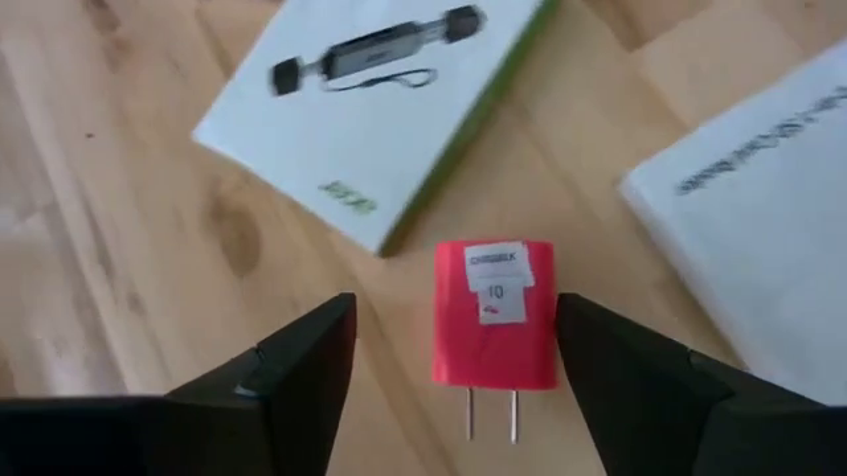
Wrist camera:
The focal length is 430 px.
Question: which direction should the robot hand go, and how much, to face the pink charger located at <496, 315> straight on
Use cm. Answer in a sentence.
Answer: Slide 0.8 cm to the right and 0.1 cm up.

